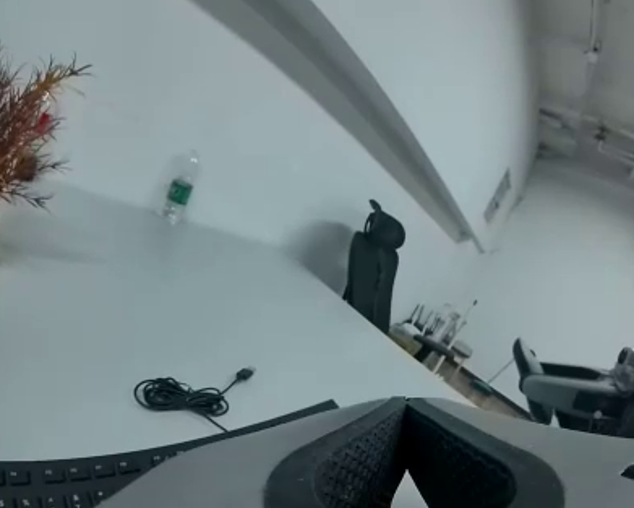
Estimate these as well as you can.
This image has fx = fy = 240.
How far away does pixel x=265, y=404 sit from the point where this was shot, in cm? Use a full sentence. In camera coordinates, pixel x=265, y=404 has a depth of 28.6 cm.
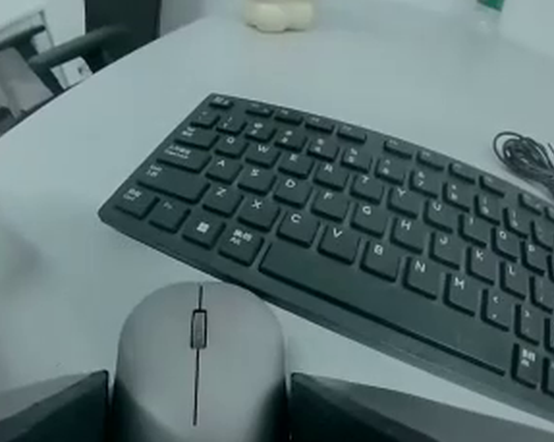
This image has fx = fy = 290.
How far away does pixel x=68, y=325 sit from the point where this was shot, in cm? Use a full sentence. In camera coordinates, pixel x=68, y=325 has a depth of 10.3 cm.
